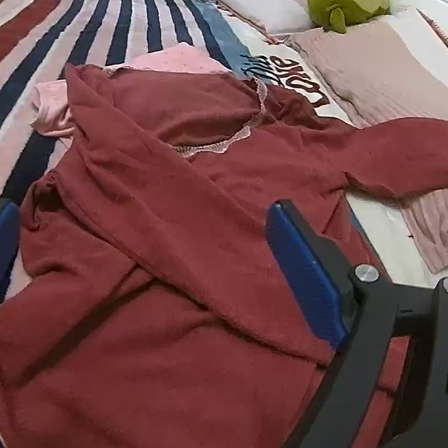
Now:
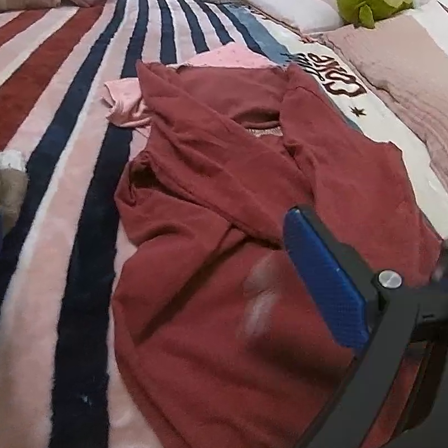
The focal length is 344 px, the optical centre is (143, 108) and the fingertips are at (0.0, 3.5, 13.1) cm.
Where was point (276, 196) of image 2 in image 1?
[198, 228]
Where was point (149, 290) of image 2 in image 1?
[27, 336]
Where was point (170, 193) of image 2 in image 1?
[75, 221]
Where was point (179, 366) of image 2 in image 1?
[55, 419]
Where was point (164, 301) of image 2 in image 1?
[43, 348]
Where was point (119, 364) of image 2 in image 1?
out of view
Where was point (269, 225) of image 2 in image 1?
[178, 268]
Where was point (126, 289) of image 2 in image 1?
[1, 332]
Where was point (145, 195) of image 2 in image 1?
[50, 220]
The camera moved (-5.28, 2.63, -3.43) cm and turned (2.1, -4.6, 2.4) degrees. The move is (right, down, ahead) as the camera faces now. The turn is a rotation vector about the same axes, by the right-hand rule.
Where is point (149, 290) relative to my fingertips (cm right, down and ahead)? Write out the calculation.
In image 1: (27, 336)
Lens distortion: too large to triangulate
Depth: about 18.7 cm
Right of the camera: about 0.4 cm
Down from the camera: about 11.0 cm
Offset = (right, down, depth) - fingertips = (0.4, 11.0, 18.7) - (0.0, 3.5, 13.1) = (0.4, 7.5, 5.6) cm
Between the fingers? no
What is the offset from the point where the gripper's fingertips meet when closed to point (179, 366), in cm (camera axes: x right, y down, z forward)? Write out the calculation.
In image 1: (55, 419)
Lens distortion: too large to triangulate
Depth: about 15.7 cm
Right of the camera: about 2.1 cm
Down from the camera: about 15.0 cm
Offset = (right, down, depth) - fingertips = (2.1, 15.0, 15.7) - (0.0, 3.5, 13.1) = (2.1, 11.5, 2.6) cm
Between the fingers? no
